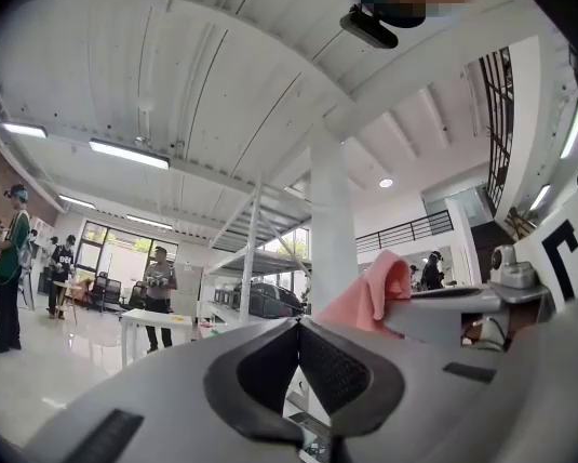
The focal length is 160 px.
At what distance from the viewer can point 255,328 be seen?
0.091 m

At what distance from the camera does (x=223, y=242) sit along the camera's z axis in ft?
7.588

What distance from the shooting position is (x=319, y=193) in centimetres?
125.7

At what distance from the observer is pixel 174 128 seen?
1.638m

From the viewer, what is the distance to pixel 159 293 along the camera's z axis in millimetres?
2191

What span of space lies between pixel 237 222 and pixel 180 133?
1.453 m

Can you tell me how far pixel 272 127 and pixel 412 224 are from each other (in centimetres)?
587.5

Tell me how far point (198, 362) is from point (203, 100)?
6.977ft

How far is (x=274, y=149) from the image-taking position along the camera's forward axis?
79.25 inches

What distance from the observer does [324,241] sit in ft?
3.546

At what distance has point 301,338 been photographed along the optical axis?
9.4 cm

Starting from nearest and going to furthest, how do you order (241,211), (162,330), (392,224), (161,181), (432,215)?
(241,211) < (162,330) < (161,181) < (432,215) < (392,224)

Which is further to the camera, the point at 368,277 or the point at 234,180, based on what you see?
the point at 234,180

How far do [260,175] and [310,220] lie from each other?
61.0cm

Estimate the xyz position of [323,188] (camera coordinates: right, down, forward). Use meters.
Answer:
(0.267, -0.335, 1.235)

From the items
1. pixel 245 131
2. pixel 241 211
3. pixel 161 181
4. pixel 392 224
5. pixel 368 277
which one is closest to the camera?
pixel 368 277

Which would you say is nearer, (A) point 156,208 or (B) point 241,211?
(B) point 241,211

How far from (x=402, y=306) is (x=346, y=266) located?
37.38 inches

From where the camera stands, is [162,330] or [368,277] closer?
[368,277]

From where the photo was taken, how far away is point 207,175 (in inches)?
91.39

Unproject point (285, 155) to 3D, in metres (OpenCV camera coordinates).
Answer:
(-0.048, -1.017, 2.073)

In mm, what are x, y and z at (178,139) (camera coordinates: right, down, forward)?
(-1467, -1237, 1800)

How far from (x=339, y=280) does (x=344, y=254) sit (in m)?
0.178
